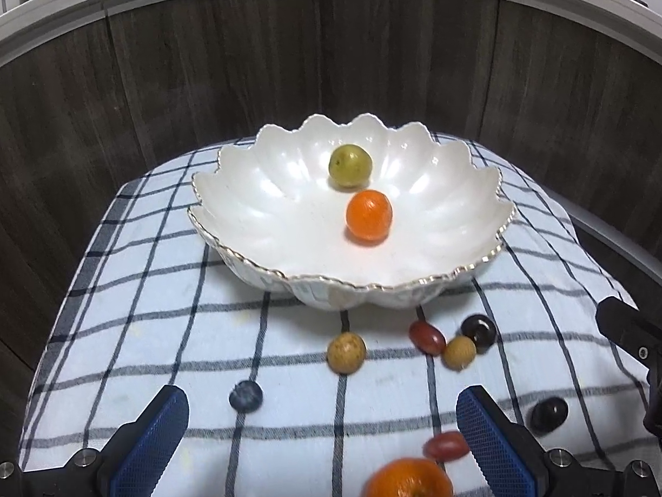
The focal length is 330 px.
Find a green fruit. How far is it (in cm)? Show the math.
Pixel: (351, 165)
Edge pixels: (328, 167), (372, 167)
Span in the image = 372 - 328 = 44 px
True span ≈ 4.7 cm
Depth = focal length × true span / span in the image = 330 × 4.7 / 44 = 35.2 cm
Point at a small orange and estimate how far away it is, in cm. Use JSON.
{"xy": [369, 216], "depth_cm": 27.3}
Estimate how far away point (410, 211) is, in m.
0.331
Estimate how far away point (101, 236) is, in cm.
32.4
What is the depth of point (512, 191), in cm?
36.5
